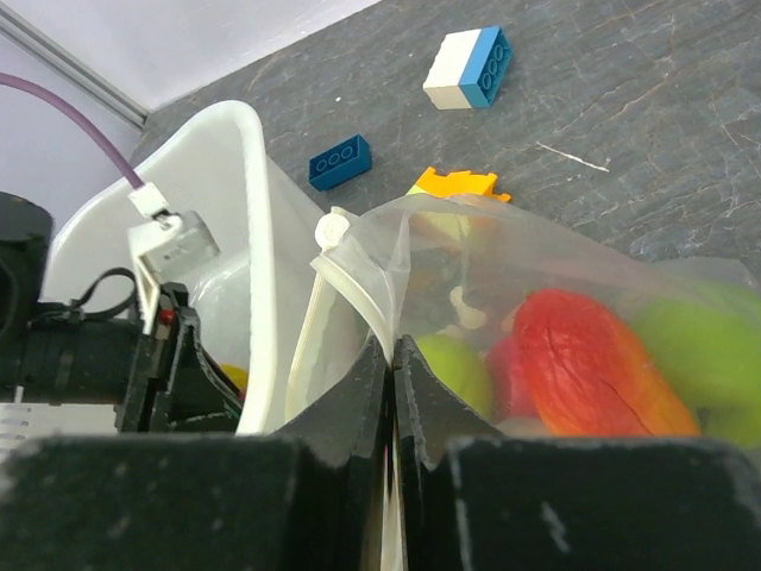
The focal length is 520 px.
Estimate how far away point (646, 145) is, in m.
0.363
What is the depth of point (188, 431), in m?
0.342
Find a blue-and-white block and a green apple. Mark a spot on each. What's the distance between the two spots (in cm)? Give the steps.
Blue-and-white block: at (473, 56), depth ≈ 45.2 cm
Green apple: at (718, 344), depth ≈ 25.9 cm
Difference across the image ≈ 25.1 cm
Depth difference = 45.2 − 25.9 = 19.3 cm
Distance = √(difference across the image² + depth difference²) = √(25.1² + 19.3²) = 31.7 cm
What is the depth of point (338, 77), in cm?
61.5
